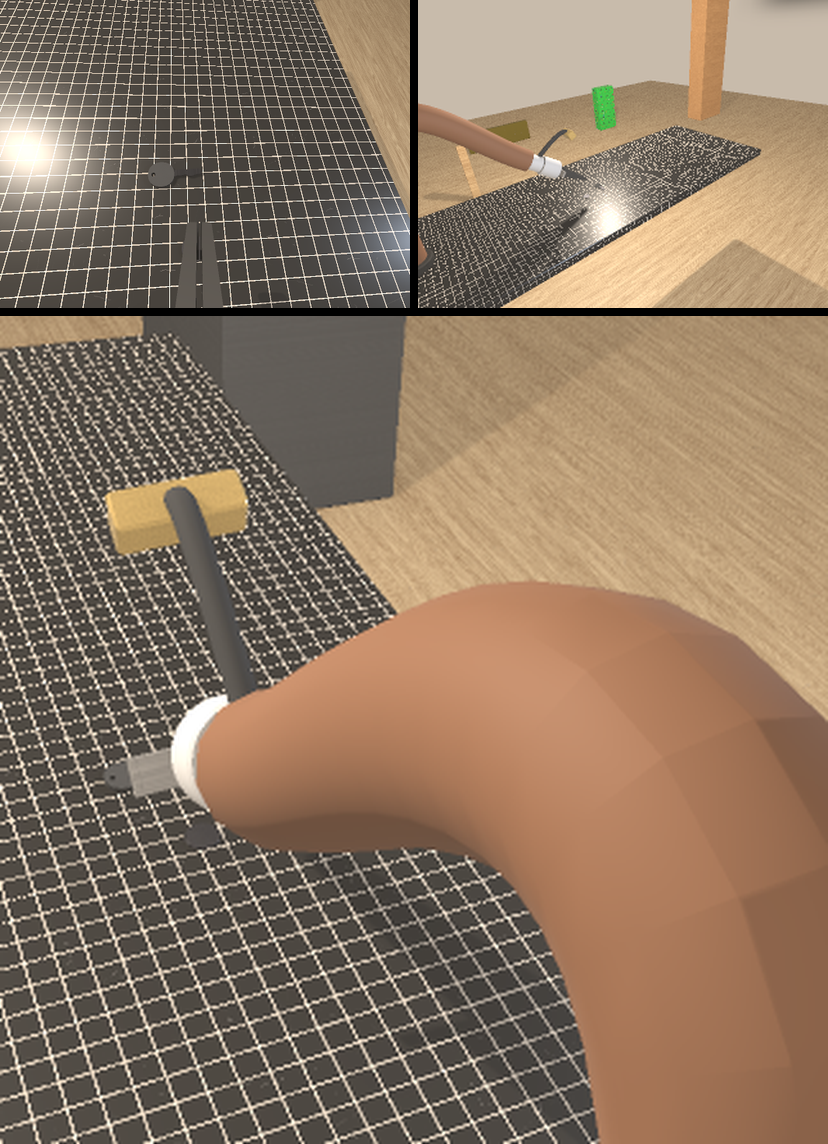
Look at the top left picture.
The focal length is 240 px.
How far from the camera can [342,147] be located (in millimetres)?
271

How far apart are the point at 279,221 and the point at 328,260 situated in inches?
2.05

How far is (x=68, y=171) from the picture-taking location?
0.231 m

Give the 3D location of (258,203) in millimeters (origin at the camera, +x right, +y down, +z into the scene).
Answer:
(52, 48, 234)

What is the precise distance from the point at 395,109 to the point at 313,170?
138.3 cm

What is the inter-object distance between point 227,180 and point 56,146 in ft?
0.577

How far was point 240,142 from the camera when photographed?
0.860 ft

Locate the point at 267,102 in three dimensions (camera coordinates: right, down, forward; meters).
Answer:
(0.076, -0.063, 0.291)

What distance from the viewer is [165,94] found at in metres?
0.282

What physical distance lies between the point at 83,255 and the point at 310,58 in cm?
35.7

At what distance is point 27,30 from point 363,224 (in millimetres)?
454

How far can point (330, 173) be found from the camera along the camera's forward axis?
0.838 feet

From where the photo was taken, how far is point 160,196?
228mm

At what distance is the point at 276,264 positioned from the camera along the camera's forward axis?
0.212 metres

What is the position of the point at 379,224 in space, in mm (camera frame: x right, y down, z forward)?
(170, 68, 236)

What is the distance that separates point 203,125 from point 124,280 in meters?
0.165

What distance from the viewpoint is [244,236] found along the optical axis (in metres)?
0.219

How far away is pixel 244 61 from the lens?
0.318 m
